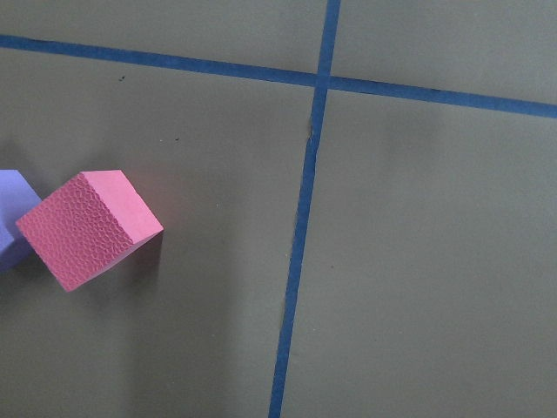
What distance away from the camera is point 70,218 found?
0.893 ft

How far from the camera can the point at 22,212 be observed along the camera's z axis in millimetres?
304

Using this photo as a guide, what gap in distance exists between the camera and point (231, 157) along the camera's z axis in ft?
1.06

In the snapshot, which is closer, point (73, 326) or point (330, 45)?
point (330, 45)

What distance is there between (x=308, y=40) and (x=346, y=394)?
0.957ft

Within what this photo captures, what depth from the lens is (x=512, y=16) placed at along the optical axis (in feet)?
1.00

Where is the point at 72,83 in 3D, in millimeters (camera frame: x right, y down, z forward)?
(-166, -100, 323)

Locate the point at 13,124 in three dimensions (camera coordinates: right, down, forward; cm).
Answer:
(-21.8, -6.8, 32.8)

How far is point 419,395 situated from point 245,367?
148 millimetres

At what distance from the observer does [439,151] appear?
1.042ft

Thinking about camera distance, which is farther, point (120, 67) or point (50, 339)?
point (50, 339)

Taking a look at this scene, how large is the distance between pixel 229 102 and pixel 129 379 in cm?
25.0

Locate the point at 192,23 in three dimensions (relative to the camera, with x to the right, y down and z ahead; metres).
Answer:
(-0.068, -0.144, 0.315)

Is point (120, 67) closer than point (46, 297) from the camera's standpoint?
Yes

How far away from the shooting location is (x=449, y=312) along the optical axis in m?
0.33

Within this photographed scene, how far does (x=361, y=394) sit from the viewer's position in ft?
1.12

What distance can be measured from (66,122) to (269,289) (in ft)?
0.70

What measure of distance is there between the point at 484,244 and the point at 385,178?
95 millimetres

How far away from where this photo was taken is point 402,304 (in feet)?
1.09

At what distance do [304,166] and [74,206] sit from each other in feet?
0.56

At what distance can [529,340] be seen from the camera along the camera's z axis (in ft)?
1.08
